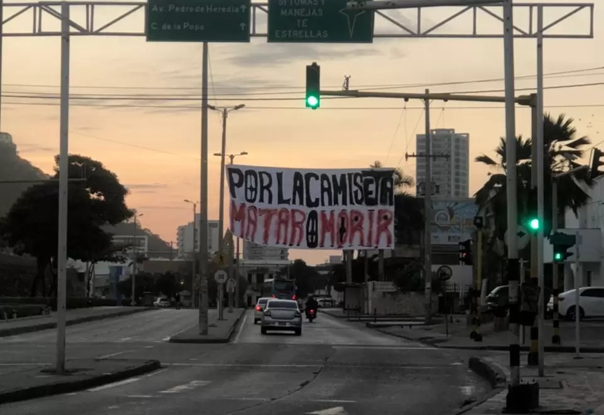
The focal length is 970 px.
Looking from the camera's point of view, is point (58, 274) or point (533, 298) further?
point (58, 274)

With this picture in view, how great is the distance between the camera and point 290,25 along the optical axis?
21922 mm

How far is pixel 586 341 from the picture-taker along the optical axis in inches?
1387

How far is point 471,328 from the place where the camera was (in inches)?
1673

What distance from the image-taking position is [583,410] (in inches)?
566

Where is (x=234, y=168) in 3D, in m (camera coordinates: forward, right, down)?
(35.81, -2.47, -1.45)

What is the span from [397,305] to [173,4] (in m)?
56.0

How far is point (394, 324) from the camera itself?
55.2 m

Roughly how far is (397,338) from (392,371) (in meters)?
17.4

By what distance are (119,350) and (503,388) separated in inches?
610

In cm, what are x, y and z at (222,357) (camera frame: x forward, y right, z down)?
(2784, -228, 430)

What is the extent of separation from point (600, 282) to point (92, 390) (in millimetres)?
43390

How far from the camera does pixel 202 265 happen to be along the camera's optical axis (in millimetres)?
39750

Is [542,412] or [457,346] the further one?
[457,346]

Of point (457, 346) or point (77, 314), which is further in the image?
point (77, 314)

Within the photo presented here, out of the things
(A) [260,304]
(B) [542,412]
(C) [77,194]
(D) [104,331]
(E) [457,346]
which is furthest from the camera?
(C) [77,194]

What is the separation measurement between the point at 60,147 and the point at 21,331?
26.5 metres

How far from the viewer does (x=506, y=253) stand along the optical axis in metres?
52.6

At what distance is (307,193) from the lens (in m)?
36.4

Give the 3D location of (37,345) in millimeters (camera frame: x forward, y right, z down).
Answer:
(33062, -8996, 4696)

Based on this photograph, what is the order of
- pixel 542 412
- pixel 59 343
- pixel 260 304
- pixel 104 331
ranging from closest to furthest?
pixel 542 412 → pixel 59 343 → pixel 104 331 → pixel 260 304

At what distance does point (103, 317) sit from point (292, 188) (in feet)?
105

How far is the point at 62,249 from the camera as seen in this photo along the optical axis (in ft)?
63.5
